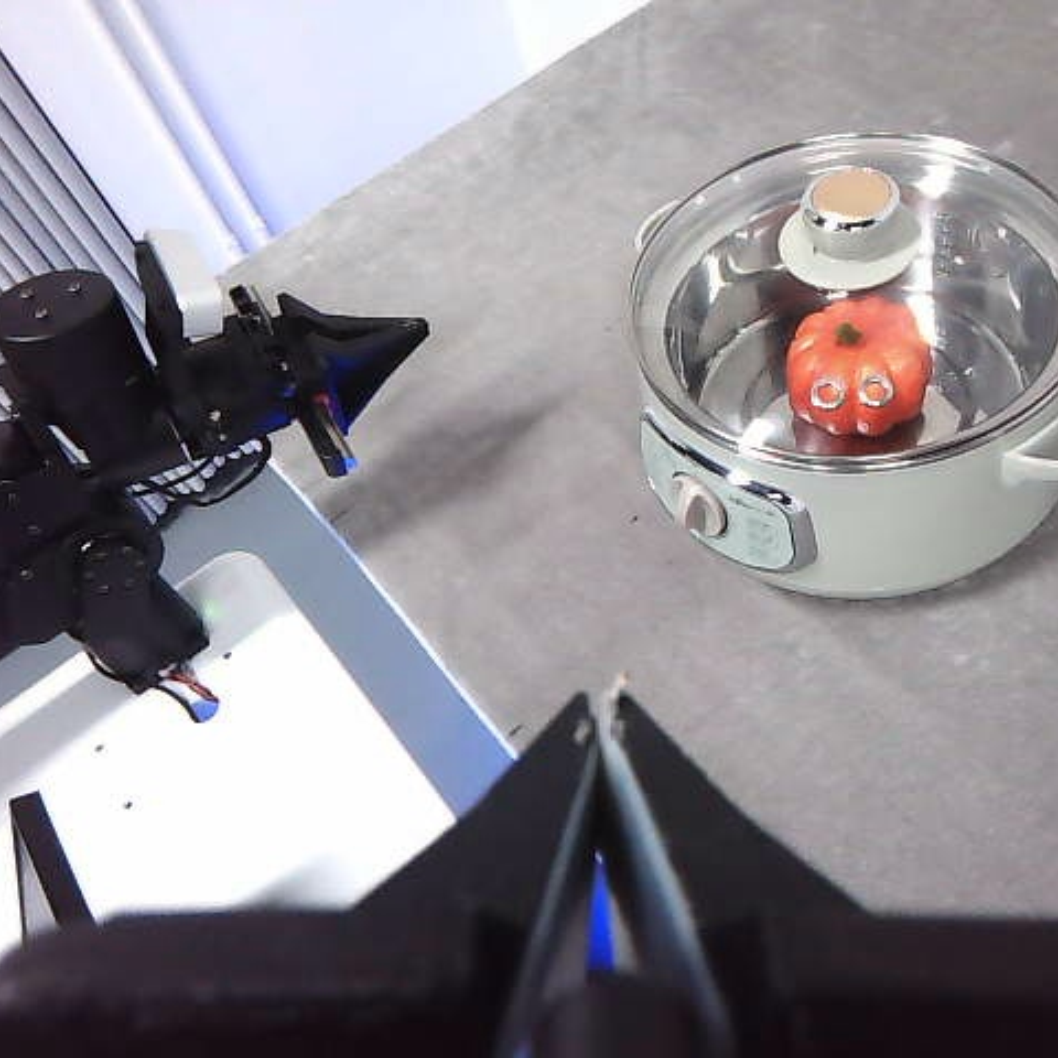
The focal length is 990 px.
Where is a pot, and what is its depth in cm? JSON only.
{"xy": [880, 208], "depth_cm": 47.8}
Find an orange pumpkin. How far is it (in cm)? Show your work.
Location: (860, 358)
Edges: (787, 365), (931, 365)
Size in the image = 931 - 787 = 144 px
True size ~ 7.7 cm
Distance = focal length * true size / size in the image = 990 * 7.7 / 144 = 52.9 cm
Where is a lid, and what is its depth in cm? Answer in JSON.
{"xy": [1012, 309], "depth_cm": 56.9}
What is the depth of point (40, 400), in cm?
46.6
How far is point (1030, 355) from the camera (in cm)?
56.1
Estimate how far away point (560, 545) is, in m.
0.642
